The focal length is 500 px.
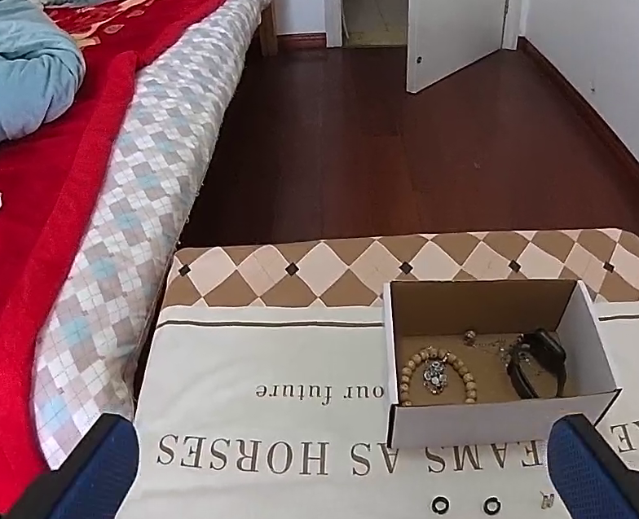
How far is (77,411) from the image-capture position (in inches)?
16.49

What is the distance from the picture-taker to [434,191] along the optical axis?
4.529 feet

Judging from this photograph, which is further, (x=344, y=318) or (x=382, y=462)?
(x=344, y=318)

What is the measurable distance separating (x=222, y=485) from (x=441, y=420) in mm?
178

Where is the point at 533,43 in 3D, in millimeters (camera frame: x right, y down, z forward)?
(999, -1029, 2056)

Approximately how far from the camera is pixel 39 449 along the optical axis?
409mm

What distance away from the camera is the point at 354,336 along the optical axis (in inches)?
18.37

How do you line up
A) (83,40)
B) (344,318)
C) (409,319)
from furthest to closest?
(83,40), (344,318), (409,319)

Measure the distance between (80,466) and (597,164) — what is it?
1.73m

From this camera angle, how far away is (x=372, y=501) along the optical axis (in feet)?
1.14

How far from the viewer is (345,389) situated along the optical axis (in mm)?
424

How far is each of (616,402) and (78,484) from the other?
44.7cm

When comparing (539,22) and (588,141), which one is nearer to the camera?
(588,141)

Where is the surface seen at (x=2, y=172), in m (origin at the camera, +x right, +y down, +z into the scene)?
(-0.490, -0.136, 0.652)

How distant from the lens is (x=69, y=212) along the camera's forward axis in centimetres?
55.8

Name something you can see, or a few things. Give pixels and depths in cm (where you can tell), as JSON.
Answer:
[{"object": "black watch band", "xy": [544, 355]}, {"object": "wooden bead bracelet", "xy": [435, 372]}, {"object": "white cardboard box", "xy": [500, 425], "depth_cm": 34.9}]

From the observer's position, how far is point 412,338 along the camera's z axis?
457mm

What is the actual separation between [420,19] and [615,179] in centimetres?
88.2
